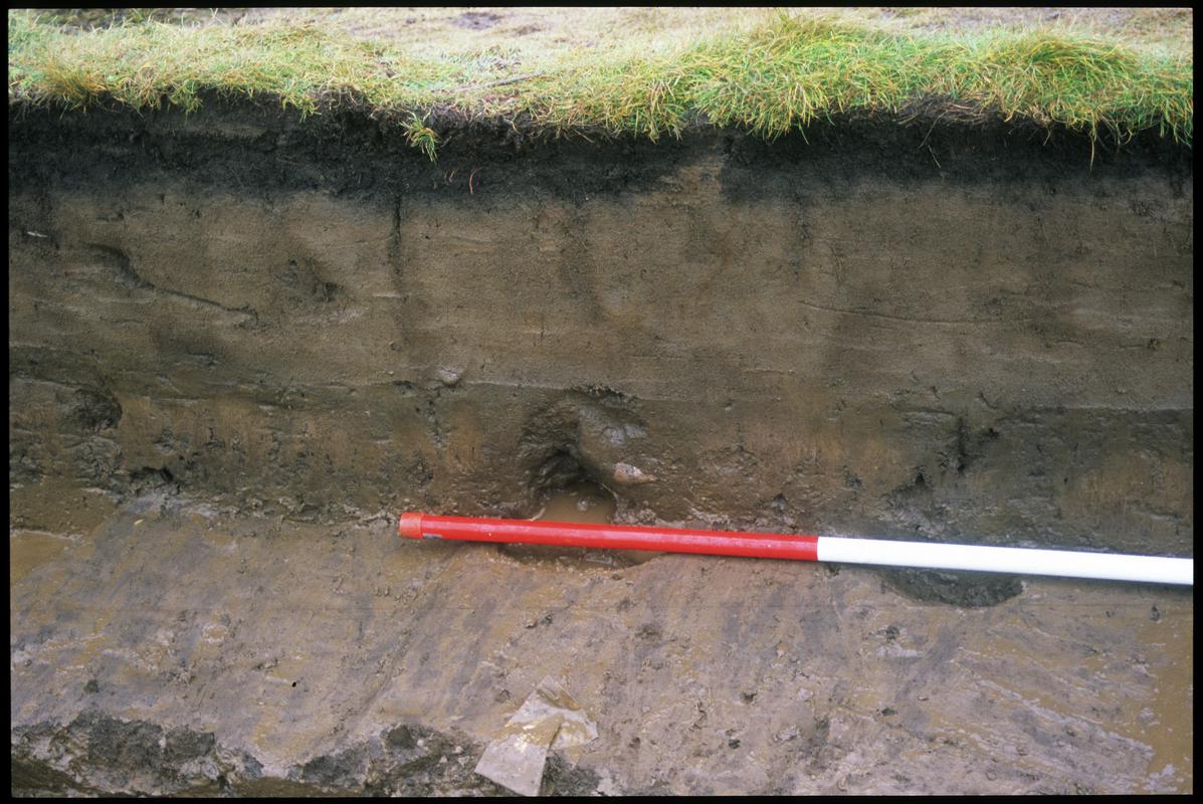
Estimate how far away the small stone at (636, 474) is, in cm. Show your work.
Endpoints: (613, 471), (655, 480)
Physical span ≈ 12.9 cm
Span in pixels = √((655 − 613)² + (480 − 471)²) = 43 px
Focal length ≈ 1030 px
Distance = focal length × physical span / span in pixels = 1030 × 12.9 / 43 = 309.0 cm
